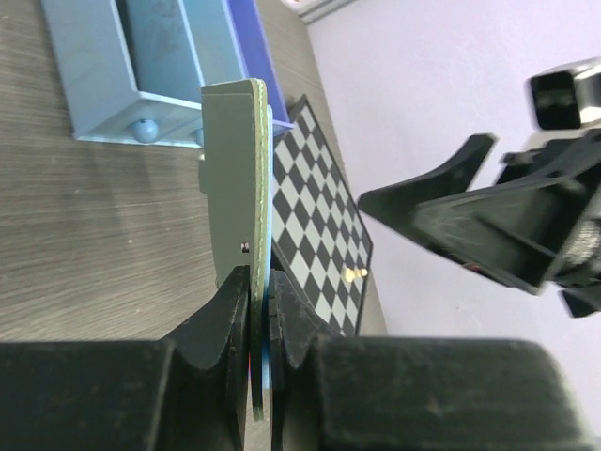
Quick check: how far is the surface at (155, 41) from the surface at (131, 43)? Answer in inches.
approx. 1.1 inches
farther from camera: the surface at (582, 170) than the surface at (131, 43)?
no
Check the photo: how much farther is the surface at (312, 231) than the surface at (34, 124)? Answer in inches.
approx. 12.0 inches
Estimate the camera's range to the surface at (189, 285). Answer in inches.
approx. 13.6 inches
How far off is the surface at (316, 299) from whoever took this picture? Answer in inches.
approx. 20.3 inches
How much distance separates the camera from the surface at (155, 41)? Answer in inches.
approx. 12.7 inches
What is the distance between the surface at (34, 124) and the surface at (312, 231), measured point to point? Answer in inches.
approx. 14.4 inches
